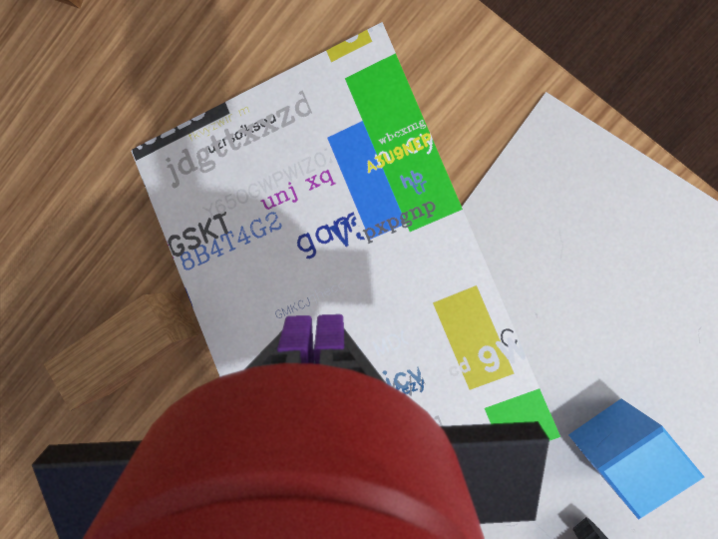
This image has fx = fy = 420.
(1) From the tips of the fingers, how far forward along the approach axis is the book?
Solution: about 2.9 inches
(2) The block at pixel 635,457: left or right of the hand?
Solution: right
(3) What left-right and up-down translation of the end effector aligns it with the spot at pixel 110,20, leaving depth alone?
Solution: 4.9 inches left, 4.8 inches up
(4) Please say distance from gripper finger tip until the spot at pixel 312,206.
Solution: about 3.4 inches
